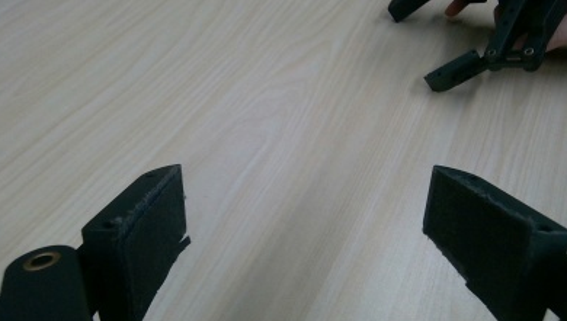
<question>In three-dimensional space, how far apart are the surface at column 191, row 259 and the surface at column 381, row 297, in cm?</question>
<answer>roughly 11.6 cm</answer>
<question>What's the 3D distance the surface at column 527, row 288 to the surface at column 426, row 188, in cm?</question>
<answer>roughly 16.8 cm</answer>
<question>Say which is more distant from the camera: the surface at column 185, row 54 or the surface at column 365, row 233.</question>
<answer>the surface at column 185, row 54</answer>
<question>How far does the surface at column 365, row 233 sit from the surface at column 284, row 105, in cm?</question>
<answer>roughly 11.7 cm</answer>
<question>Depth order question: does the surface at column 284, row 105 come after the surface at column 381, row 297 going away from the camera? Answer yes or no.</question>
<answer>yes</answer>
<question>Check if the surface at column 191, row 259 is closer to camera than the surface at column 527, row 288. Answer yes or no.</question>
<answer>no</answer>
